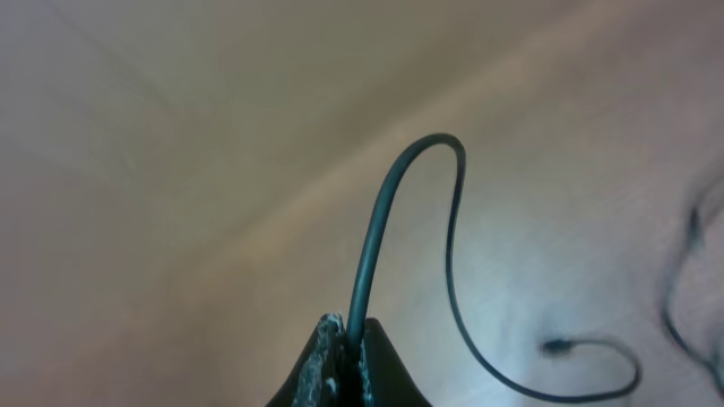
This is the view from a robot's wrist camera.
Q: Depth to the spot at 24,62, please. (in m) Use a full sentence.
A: Seen from the camera, the spot at 24,62 lies at a depth of 0.34 m.
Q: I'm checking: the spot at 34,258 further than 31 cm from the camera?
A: Yes.
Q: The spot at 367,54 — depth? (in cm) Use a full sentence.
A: The camera is separated from the spot at 367,54 by 47 cm.
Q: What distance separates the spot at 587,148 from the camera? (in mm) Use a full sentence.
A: The z-distance from the camera to the spot at 587,148 is 446 mm.
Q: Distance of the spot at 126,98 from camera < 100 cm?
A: Yes.
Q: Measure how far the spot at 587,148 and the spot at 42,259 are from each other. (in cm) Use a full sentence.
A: The actual distance between the spot at 587,148 and the spot at 42,259 is close to 74 cm.
